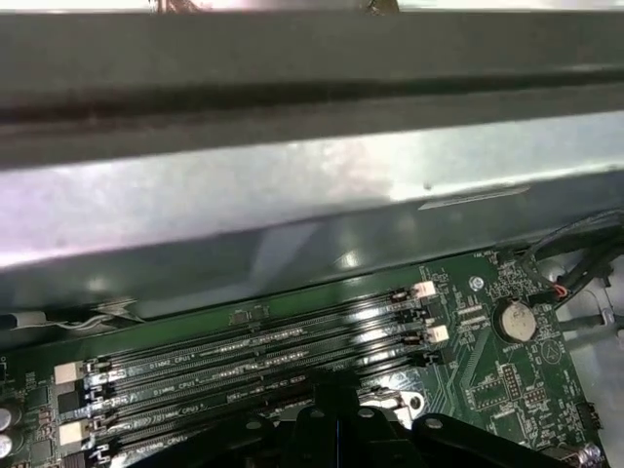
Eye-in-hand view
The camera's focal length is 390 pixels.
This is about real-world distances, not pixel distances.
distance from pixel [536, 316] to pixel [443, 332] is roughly 7.2cm
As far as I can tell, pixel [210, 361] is 16.5cm from the camera.
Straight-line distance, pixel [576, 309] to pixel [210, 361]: 22.0cm.
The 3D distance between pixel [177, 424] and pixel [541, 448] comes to 17.5cm.
